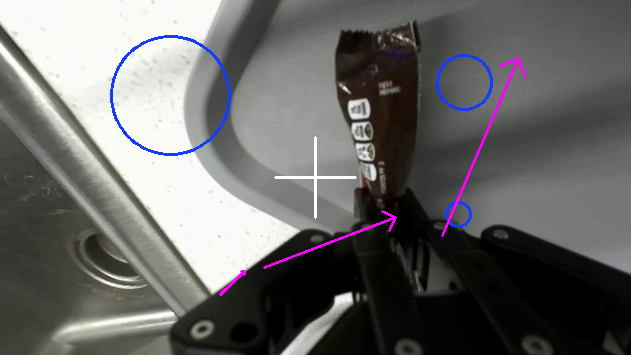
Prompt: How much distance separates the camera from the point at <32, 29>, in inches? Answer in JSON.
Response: {"result_in": 7.1}

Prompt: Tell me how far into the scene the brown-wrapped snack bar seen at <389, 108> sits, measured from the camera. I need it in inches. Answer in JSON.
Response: {"result_in": 5.0}

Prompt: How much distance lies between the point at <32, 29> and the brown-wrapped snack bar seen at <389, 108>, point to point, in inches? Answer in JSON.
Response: {"result_in": 7.2}

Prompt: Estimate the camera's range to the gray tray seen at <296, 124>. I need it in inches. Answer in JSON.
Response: {"result_in": 7.7}

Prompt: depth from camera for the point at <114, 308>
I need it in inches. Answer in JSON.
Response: {"result_in": 20.8}

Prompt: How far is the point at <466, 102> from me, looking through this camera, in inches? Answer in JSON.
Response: {"result_in": 7.2}

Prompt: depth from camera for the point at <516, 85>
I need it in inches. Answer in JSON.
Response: {"result_in": 6.9}

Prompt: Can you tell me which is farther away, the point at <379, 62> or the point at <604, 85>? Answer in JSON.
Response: {"result": "point at <604, 85>"}

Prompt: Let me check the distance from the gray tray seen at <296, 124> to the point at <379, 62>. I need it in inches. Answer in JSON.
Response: {"result_in": 3.3}

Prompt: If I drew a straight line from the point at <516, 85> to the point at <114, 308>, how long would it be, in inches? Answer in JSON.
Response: {"result_in": 23.0}

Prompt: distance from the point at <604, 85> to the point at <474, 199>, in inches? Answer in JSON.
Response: {"result_in": 3.3}

